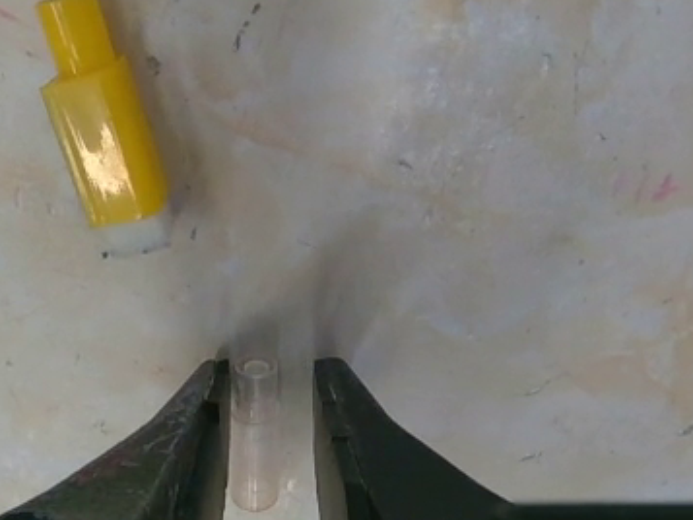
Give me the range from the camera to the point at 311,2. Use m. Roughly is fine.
That's 0.12 m.

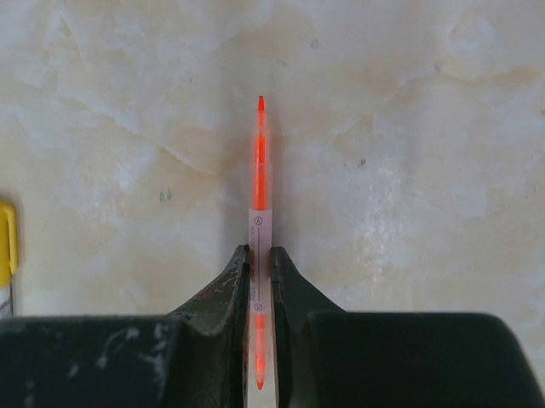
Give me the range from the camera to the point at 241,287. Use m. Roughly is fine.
That's 0.10 m.

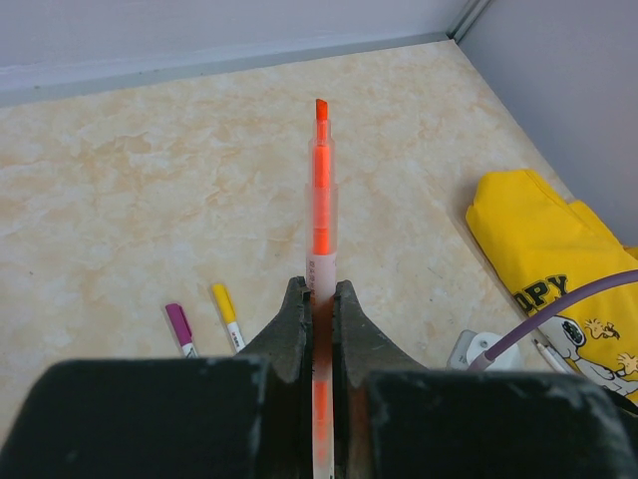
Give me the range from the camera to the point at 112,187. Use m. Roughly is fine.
That's 0.41 m.

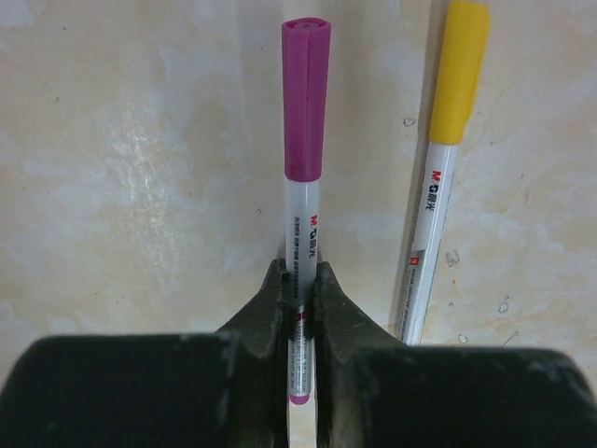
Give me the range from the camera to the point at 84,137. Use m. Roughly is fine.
That's 0.13 m.

